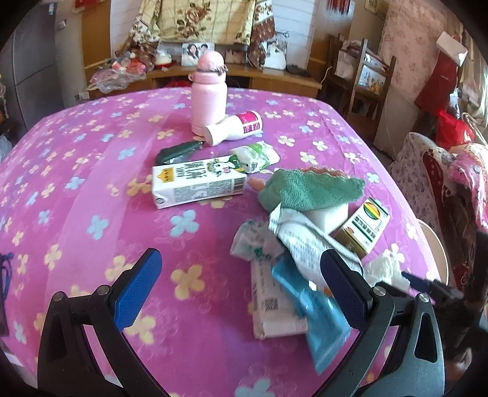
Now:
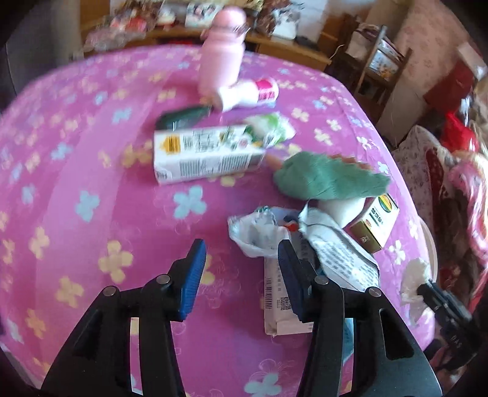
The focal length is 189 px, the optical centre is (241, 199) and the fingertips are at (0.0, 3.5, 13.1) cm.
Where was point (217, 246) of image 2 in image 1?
[208, 258]
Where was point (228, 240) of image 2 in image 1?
[217, 253]
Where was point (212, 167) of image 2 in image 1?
[201, 192]
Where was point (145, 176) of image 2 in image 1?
[147, 203]
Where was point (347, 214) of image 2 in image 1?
[326, 222]
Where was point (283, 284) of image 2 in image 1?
[267, 287]
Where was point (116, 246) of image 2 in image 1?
[121, 259]
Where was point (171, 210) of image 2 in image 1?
[168, 230]
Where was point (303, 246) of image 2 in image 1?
[282, 249]
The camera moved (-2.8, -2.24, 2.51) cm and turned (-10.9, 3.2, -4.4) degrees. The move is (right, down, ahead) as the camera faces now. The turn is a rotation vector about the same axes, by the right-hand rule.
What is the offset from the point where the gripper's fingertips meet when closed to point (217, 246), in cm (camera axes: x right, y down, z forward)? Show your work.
Same point in image 1: (208, 258)
Lens distortion: small
Corrected for the turn = (208, 258) rotated by (10.9, -3.2, 4.4) degrees = (196, 218)
Parallax in y = 218 - 246 = -28 px
Pixels from centre = 218 - 199 = 19 px
Depth = (focal length * move down - pixels from centre * move ahead) / parallax = (189 * (-2.24) - 19 * 2.51) / (-28) = (-423.36 - 47.69) / (-28) = -471.05 / (-28) = 16.8 cm
Right of the camera = (x - centre x) * depth / focal length = (217 - 241) * 16.8 / 189 = -2.1 cm
Down from the camera = (y - centre y) * depth / focal length = (246 - 199) * 16.8 / 189 = 4.2 cm
Offset = (right, down, depth) - fingertips = (-2.1, 4.2, 16.8) - (0.0, 3.5, 13.1) = (-2.1, 0.7, 3.7) cm
Is that point where the fingertips would close? no
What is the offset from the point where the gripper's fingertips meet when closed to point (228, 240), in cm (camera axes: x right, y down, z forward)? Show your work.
Same point in image 1: (217, 253)
Lens distortion: small
Corrected for the turn = (217, 253) rotated by (10.9, -3.2, 4.4) degrees = (205, 214)
Parallax in y = 214 - 240 = -26 px
Pixels from centre = 214 - 199 = 15 px
Depth = (focal length * move down - pixels from centre * move ahead) / parallax = (189 * (-2.24) - 15 * 2.51) / (-26) = (-423.36 - 37.65) / (-26) = -461.01 / (-26) = 17.7 cm
Right of the camera = (x - centre x) * depth / focal length = (228 - 241) * 17.7 / 189 = -1.2 cm
Down from the camera = (y - centre y) * depth / focal length = (240 - 199) * 17.7 / 189 = 3.8 cm
Offset = (right, down, depth) - fingertips = (-1.2, 3.8, 17.7) - (0.0, 3.5, 13.1) = (-1.2, 0.3, 4.6) cm
Is that point where the fingertips would close? no
